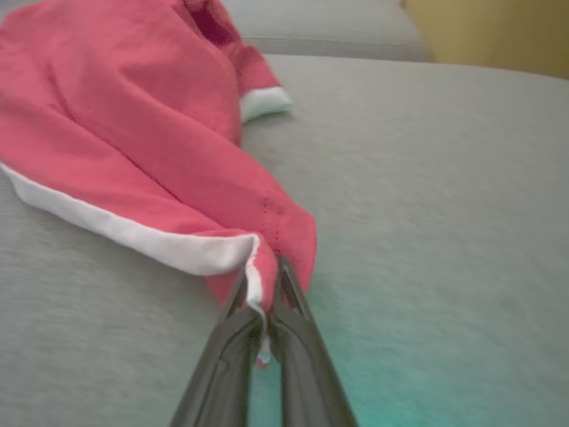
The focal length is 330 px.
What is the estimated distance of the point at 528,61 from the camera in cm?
46.0

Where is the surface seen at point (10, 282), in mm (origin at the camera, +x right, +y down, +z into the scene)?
(-103, 26, 112)

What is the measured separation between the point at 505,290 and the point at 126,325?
0.145 meters

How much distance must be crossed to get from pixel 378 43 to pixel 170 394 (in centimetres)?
56.4

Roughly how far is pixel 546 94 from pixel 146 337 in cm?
35.5

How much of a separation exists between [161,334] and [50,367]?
36 millimetres

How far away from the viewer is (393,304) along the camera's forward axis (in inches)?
4.82

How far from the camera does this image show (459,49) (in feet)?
1.574

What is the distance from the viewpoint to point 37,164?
137mm

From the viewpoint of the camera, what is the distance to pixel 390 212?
156mm

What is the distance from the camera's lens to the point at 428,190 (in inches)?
6.71

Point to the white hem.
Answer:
(123, 230)

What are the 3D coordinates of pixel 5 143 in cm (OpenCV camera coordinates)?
(-13.3, -3.4, 14.6)

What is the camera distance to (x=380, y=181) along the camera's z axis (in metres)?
0.172

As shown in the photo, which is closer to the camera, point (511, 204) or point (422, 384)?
point (422, 384)

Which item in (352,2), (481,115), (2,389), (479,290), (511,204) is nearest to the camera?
(2,389)

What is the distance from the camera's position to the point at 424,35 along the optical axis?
0.538 metres

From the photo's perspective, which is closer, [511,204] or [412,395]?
[412,395]
